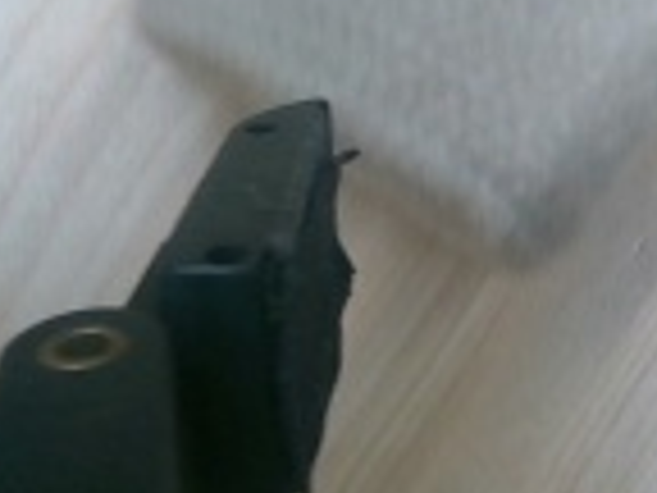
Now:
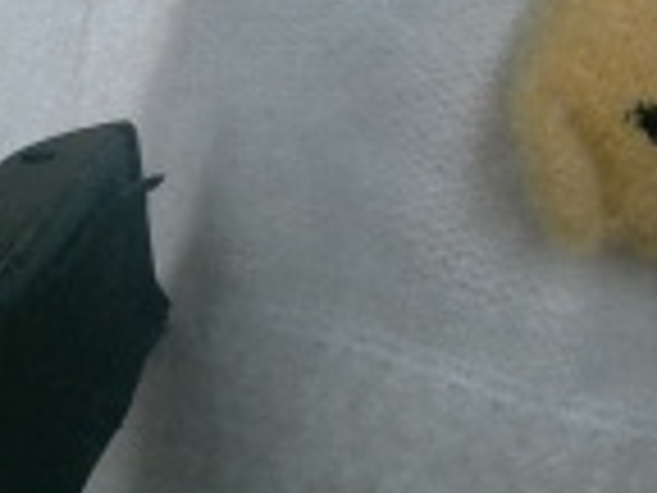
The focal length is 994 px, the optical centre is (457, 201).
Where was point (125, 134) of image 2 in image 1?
on the gripper
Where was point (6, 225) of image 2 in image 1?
on the gripper
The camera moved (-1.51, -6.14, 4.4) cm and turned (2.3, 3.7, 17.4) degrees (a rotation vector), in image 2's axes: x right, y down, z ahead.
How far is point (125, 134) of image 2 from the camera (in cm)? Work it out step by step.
Match in image 1: it moves with the camera, so can't triangulate
Depth by eye ≈ 9.7 cm
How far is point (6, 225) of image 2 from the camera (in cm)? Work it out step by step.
Match in image 1: it moves with the camera, so can't triangulate
Depth by eye ≈ 7.8 cm
